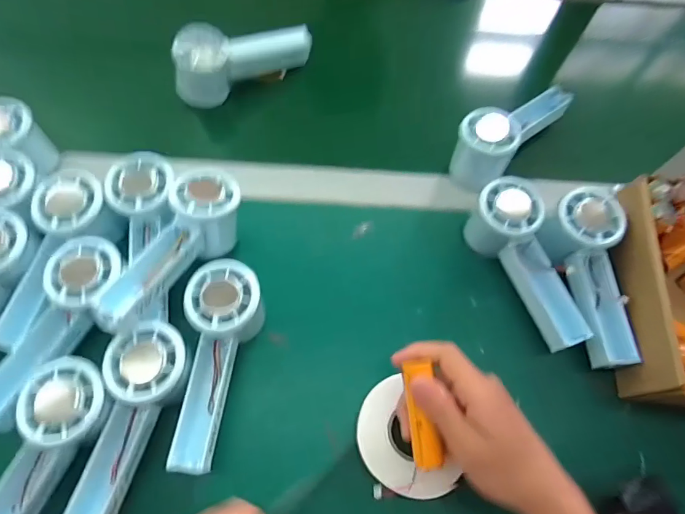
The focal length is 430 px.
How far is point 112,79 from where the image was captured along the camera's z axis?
1075 millimetres

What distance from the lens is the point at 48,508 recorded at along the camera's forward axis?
30.8cm

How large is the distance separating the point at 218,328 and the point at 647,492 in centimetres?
30.9

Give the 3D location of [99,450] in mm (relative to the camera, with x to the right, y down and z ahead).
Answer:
(-174, 139, 304)

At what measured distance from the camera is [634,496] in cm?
27.2

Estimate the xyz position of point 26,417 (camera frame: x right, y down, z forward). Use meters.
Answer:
(-0.217, 0.110, 0.293)

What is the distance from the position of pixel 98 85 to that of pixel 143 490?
1.08 m

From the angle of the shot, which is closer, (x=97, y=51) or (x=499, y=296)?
(x=499, y=296)

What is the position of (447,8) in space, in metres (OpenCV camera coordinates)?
(0.237, -0.559, 0.957)

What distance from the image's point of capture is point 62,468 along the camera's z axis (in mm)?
313

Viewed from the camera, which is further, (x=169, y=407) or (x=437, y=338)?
(x=437, y=338)

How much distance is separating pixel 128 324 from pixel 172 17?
3.192ft

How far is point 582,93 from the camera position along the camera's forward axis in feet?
2.10

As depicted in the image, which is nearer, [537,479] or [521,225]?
[537,479]

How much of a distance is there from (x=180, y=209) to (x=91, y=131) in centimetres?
103.7

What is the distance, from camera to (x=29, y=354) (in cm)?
33.2

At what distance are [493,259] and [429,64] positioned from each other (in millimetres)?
784

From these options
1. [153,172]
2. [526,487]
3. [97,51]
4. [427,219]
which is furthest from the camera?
[97,51]

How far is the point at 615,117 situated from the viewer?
0.60 m

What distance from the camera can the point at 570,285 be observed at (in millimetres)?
381

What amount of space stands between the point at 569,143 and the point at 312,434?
0.60 metres

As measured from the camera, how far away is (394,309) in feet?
1.28

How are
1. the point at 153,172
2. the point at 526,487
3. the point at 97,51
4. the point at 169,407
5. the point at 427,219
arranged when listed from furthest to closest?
the point at 97,51 → the point at 427,219 → the point at 153,172 → the point at 169,407 → the point at 526,487
